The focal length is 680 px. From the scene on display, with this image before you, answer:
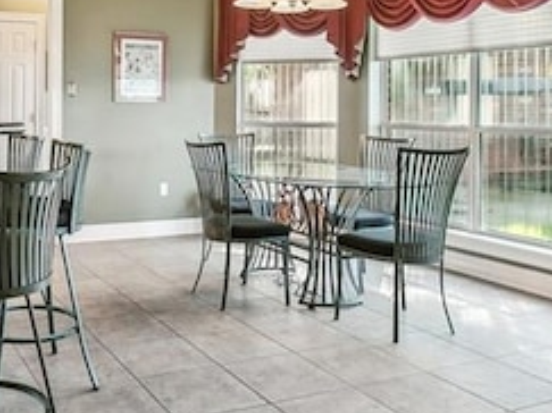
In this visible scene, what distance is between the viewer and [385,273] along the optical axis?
523cm

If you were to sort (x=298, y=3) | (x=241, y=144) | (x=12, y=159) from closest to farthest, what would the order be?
(x=12, y=159) < (x=298, y=3) < (x=241, y=144)

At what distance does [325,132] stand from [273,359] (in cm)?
308

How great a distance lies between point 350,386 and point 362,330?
0.77 meters

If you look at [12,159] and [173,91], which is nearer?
[12,159]

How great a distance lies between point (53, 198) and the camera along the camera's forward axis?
6.44 ft

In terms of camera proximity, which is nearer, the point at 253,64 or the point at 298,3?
the point at 298,3

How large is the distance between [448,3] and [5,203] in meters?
4.05

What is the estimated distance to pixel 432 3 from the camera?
511 cm

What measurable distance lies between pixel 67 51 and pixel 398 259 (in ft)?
10.8

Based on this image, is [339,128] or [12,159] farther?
[339,128]

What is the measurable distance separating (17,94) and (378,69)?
3076 mm

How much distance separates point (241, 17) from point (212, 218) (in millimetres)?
2478

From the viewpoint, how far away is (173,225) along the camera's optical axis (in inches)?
243

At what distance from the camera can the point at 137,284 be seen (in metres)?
4.50

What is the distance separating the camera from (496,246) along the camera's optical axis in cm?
508

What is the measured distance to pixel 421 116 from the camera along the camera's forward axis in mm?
5559

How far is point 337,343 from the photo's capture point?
3.66m

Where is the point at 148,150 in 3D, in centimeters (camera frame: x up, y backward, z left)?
(50, -597, 115)

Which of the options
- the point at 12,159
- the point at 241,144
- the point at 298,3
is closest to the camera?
the point at 12,159

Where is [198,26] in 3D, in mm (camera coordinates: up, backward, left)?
(1656, -6029, 710)

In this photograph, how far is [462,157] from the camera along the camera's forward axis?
3.75 metres

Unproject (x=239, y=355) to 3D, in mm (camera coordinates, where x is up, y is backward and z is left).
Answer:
(-695, -3394, 201)
